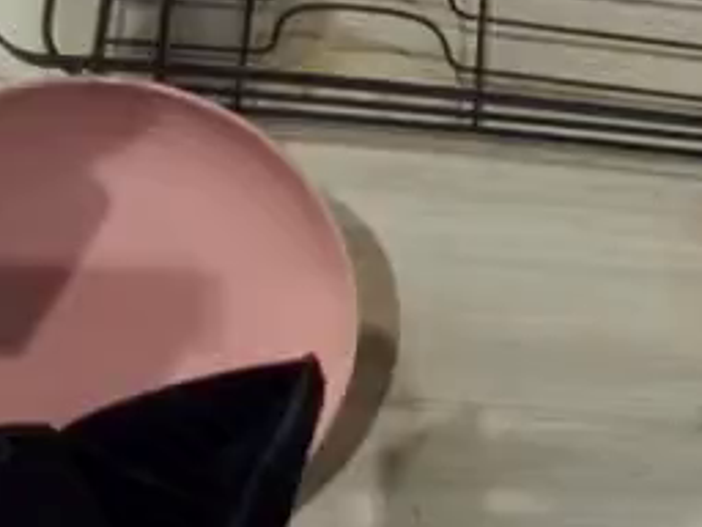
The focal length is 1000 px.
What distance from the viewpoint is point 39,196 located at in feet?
1.273

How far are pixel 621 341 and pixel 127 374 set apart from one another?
0.215m

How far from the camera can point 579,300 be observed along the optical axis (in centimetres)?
46.2

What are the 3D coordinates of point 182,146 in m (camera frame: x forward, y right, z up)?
(0.384, -0.060, 0.042)

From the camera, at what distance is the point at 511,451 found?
44.9 cm

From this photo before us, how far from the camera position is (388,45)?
494mm

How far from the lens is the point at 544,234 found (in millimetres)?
469

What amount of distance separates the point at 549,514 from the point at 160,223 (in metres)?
0.209

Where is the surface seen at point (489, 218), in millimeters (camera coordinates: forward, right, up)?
(473, 66, 22)

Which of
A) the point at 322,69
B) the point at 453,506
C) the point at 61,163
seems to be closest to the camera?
the point at 61,163

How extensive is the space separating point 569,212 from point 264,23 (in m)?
0.172

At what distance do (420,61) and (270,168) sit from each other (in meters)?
0.147

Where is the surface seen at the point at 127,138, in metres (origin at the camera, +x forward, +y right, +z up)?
(0.384, -0.078, 0.045)

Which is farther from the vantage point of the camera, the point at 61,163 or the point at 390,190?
the point at 390,190

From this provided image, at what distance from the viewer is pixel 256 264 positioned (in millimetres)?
398

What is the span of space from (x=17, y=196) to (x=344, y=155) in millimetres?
153

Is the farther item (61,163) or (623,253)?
(623,253)

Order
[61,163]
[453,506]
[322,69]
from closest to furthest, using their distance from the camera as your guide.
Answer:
[61,163] → [453,506] → [322,69]

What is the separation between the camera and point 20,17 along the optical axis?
51.0cm

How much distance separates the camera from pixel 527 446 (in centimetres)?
44.9

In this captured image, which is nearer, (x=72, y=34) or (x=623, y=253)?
(x=623, y=253)

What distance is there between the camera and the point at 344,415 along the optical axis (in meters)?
0.458
